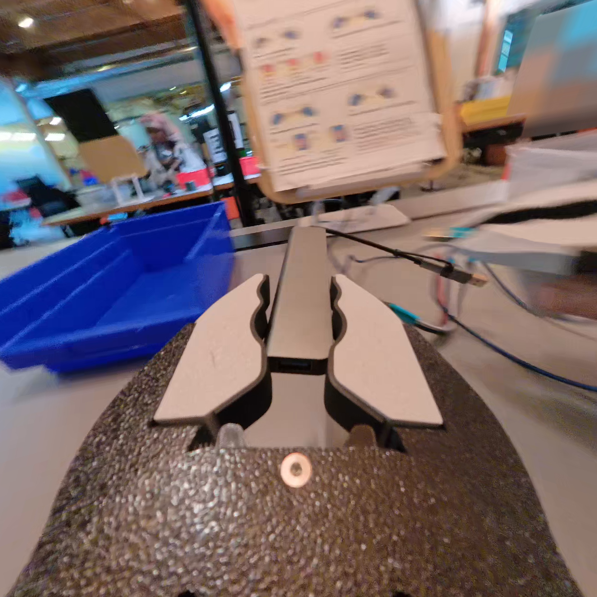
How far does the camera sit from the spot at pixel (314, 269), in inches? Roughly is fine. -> 6 in.
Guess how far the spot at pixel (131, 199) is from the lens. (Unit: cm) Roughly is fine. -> 179 cm.
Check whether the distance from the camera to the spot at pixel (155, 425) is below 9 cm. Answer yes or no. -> Yes.
